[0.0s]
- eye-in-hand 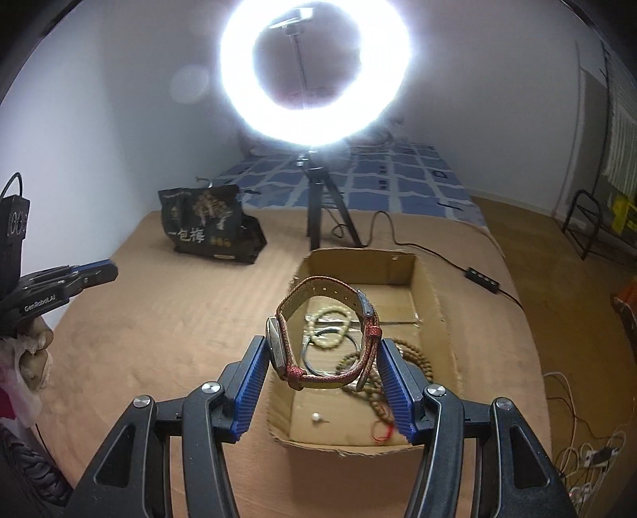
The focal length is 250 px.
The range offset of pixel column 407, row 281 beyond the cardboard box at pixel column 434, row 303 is 9.2 cm.
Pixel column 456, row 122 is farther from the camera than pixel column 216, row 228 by 70.9 cm.
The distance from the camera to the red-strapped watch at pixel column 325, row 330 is 31.6 cm.
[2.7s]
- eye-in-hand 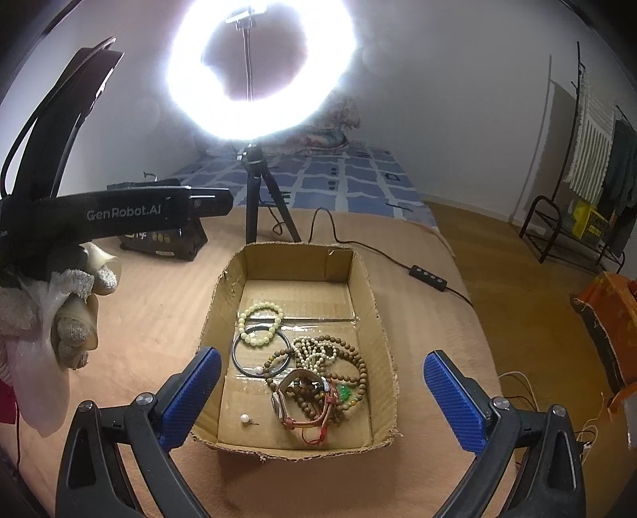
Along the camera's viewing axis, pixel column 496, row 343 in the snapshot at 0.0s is 28.1 cm out.
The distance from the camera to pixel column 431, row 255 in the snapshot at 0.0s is 43.2 cm.
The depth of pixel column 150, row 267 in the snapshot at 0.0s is 46.0 cm.
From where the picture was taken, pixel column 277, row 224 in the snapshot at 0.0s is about 54.6 cm away.
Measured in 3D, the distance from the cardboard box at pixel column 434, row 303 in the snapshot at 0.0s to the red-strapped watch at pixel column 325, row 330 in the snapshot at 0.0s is 14.4 cm.
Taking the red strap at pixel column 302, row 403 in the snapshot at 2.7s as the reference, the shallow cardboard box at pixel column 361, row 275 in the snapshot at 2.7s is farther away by 9.5 cm.
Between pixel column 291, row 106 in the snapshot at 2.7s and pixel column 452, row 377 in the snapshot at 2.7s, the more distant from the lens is pixel column 291, row 106 in the snapshot at 2.7s.
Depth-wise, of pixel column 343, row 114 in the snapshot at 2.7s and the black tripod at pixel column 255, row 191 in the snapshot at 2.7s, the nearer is the black tripod at pixel column 255, row 191 in the snapshot at 2.7s.
